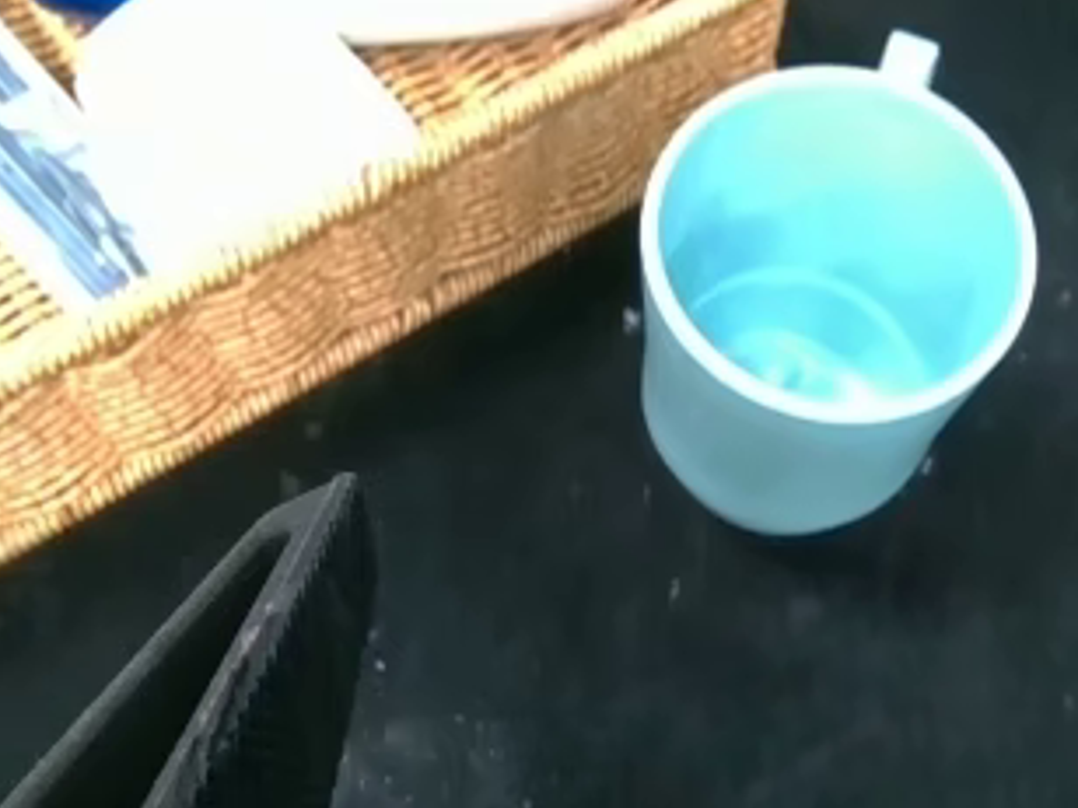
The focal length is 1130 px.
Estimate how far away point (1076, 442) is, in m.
0.315
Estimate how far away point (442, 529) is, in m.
0.292
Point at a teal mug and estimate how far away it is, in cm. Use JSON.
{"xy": [841, 260], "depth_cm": 28.3}
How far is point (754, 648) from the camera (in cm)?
28.9
